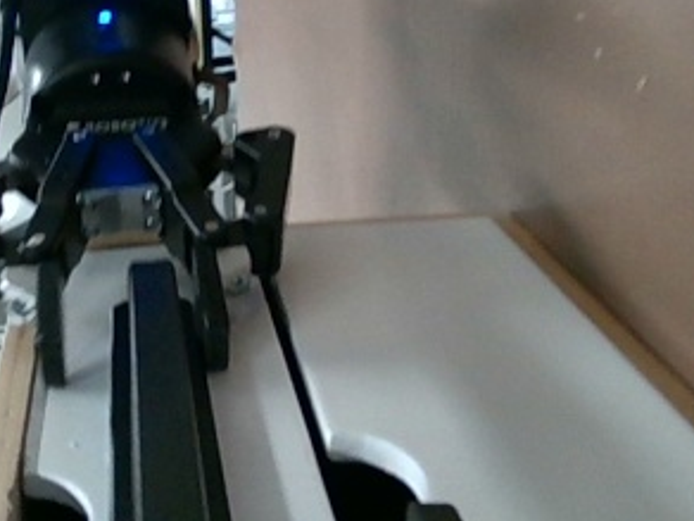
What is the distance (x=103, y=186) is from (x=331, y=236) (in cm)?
9.8

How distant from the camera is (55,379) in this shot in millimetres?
267

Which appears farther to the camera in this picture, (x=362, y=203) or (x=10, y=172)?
(x=362, y=203)

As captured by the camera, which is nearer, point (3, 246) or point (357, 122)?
point (3, 246)

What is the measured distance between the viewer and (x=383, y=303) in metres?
0.32

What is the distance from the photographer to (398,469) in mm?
238

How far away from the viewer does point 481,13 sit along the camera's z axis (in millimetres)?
422

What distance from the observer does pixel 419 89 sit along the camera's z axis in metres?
0.52

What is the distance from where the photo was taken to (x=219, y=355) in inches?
10.60

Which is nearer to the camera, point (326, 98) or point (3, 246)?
point (3, 246)

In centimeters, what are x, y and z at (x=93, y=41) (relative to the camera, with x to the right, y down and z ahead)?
(-8.3, -7.2, 28.9)

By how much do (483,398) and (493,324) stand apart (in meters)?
0.04

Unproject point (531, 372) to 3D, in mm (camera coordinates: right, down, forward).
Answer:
(52, 32, 281)

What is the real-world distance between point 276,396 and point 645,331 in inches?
4.98

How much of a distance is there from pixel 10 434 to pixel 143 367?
0.05m

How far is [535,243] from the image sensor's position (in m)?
0.37

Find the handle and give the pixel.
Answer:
(162, 515)

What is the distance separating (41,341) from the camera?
274mm
